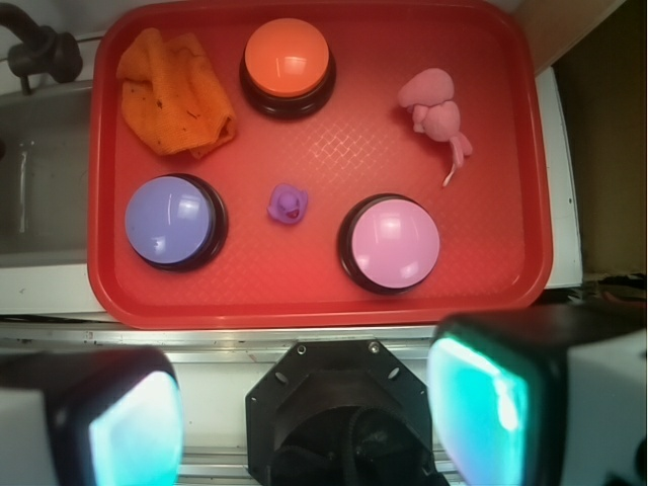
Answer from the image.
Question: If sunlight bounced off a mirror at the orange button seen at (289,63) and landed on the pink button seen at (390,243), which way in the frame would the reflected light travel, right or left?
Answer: right

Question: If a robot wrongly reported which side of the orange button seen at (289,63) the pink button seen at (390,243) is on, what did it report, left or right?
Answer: left

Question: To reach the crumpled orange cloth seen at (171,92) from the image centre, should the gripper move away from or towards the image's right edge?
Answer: away from

